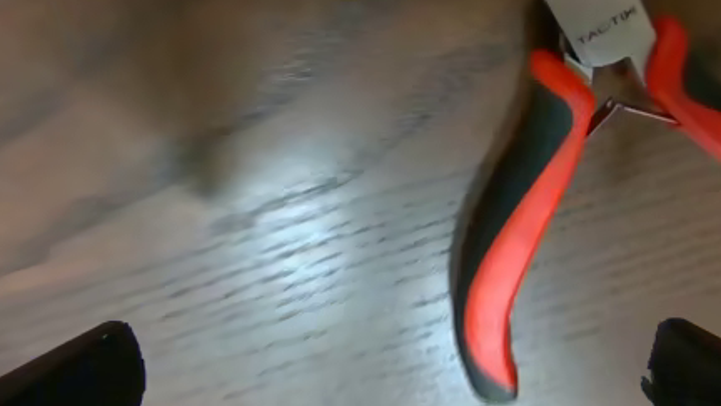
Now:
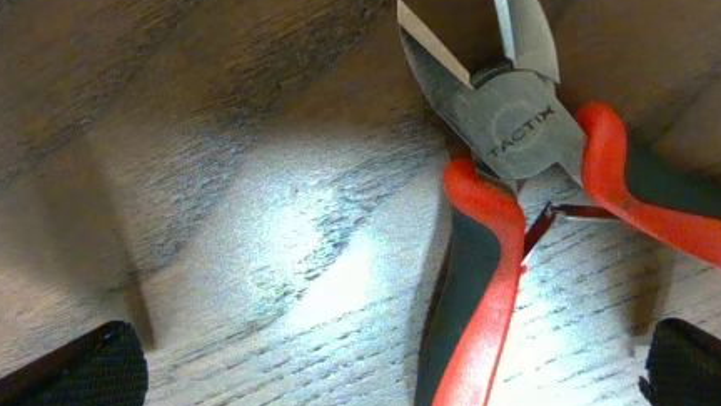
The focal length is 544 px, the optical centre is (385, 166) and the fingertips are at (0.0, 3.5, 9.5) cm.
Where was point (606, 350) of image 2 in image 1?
[622, 248]
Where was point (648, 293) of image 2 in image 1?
[666, 200]
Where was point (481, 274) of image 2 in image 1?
[549, 146]
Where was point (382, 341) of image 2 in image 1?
[437, 214]
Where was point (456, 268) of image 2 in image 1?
[526, 140]
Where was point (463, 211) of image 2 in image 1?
[546, 84]
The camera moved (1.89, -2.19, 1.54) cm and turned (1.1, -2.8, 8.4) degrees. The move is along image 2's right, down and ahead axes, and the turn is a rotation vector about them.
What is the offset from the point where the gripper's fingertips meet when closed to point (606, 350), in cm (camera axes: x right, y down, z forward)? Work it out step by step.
Match in image 1: (622, 248)
Lens distortion: small
With the camera's turn undone = (622, 248) rotated by (-1.1, 2.8, -8.4) degrees = (665, 222)
Parallax in y = 222 - 350 = -128 px
Pixels from centre = 222 - 166 = 56 px
Depth = (focal length × move down - pixels from centre × move ahead) / parallax = (544 × (-2.19) - 56 × 1.54) / (-128) = (-1191.36 - 86.24) / (-128) = -1277.6 / (-128) = 10.0 cm
Right of the camera = (x - centre x) × depth / focal length = (606 - 385) × 10.0 / 544 = 4.1 cm
Down from the camera = (y - centre y) × depth / focal length = (350 - 166) × 10.0 / 544 = 3.4 cm
Offset = (right, down, depth) - fingertips = (4.1, 3.4, 10.0) - (0.0, 3.5, 9.5) = (4.1, -0.1, 0.5) cm
Between the fingers? maybe
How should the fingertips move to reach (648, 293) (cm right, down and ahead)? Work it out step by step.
Match in image 1: (666, 200)
Lens distortion: small
With the camera's turn undone = (666, 200) rotated by (-1.1, 2.8, -8.4) degrees = (704, 167)
Parallax in y = 167 - 293 = -126 px
Pixels from centre = 167 - 166 = 1 px
Depth = (focal length × move down - pixels from centre × move ahead) / parallax = (544 × (-2.19) - 1 × 1.54) / (-126) = (-1191.36 - 1.54) / (-126) = -1192.9 / (-126) = 9.5 cm
Right of the camera = (x - centre x) × depth / focal length = (648 - 385) × 9.5 / 544 = 4.6 cm
Down from the camera = (y - centre y) × depth / focal length = (293 - 166) × 9.5 / 544 = 2.2 cm
Offset = (right, down, depth) - fingertips = (4.6, 2.2, 9.5) - (0.0, 3.5, 9.5) = (4.6, -1.3, 0.0) cm
Between the fingers? maybe
